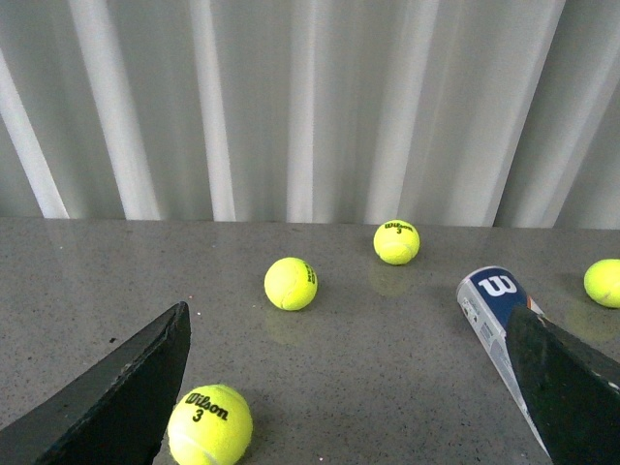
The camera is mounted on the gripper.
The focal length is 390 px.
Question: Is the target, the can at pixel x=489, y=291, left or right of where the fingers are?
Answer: right

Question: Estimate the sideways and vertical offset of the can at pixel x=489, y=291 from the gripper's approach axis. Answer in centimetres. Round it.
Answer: right by 19 cm / down by 19 cm

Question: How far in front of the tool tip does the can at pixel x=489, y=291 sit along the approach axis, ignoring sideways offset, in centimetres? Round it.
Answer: roughly 26 cm

